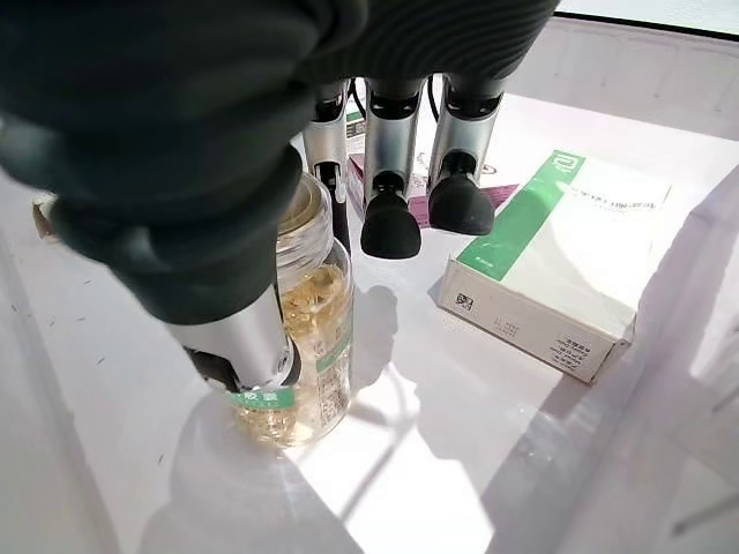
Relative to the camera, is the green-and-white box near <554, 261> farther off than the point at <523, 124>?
no
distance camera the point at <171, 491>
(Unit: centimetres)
14 cm
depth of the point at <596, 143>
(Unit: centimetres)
25 cm
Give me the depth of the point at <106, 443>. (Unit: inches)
6 in
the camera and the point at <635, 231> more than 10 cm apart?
yes
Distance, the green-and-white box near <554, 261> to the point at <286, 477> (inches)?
6 in
